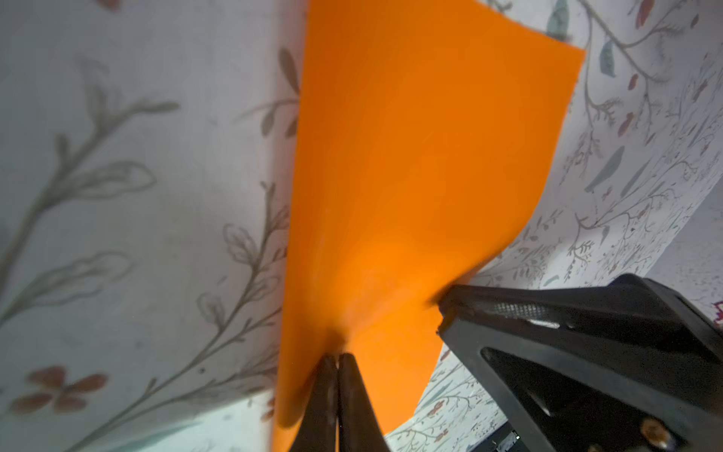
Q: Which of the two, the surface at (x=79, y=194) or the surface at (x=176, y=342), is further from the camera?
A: surface at (x=176, y=342)
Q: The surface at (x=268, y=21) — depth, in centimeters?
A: 4.4
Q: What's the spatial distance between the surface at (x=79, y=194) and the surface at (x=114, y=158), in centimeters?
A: 0.8
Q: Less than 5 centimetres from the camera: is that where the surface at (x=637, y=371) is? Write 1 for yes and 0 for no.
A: 0
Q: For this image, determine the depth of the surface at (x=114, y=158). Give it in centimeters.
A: 4.2
